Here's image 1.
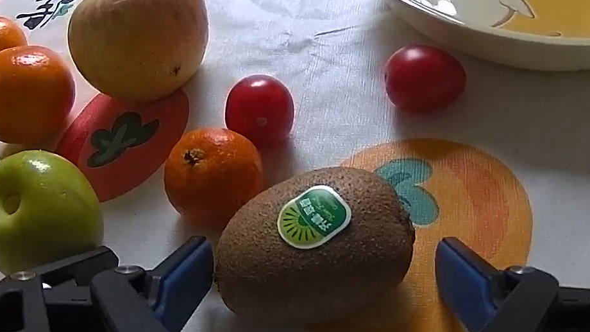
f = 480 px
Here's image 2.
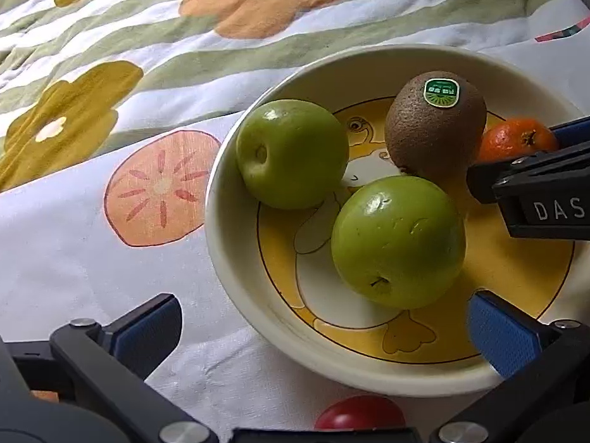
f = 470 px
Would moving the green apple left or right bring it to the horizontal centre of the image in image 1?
right
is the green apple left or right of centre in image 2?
right
